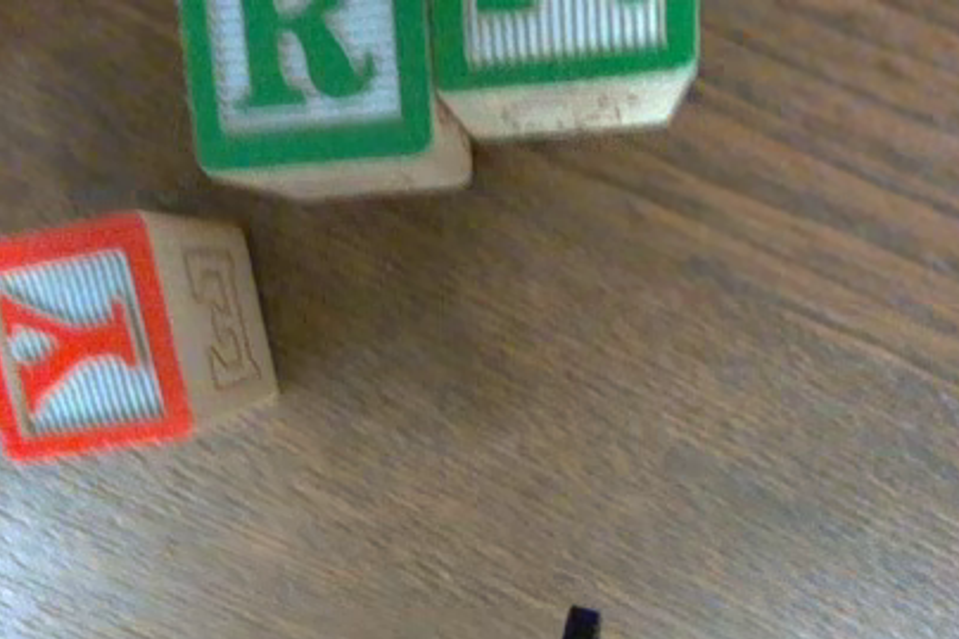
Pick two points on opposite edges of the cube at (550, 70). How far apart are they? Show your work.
Actual size: about 2.9 cm
Opposite edges: (437, 70), (696, 70)
Apparent size = 696 - 437 = 259 px
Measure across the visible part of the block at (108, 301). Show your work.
Actual size: about 2.9 cm
Opposite edges: (91, 223), (139, 443)
Apparent size = sqrt((139 - 91)^2 + (443 - 223)^2) = 225 px
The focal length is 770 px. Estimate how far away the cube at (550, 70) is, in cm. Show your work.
Distance = focal length * actual size / apparent size = 770 * 2.9 / 259 = 8.6 cm
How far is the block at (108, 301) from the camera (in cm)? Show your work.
Distance = focal length * actual size / apparent size = 770 * 2.9 / 225 = 9.9 cm
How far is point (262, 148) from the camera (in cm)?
9.3
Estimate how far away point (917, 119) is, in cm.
10.9
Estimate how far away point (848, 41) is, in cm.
10.8
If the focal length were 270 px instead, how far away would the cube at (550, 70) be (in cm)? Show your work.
Distance = focal length * actual size / apparent size = 270 * 2.9 / 259 = 3.0 cm
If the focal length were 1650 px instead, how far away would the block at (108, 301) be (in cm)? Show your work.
Distance = focal length * actual size / apparent size = 1650 * 2.9 / 225 = 21.3 cm
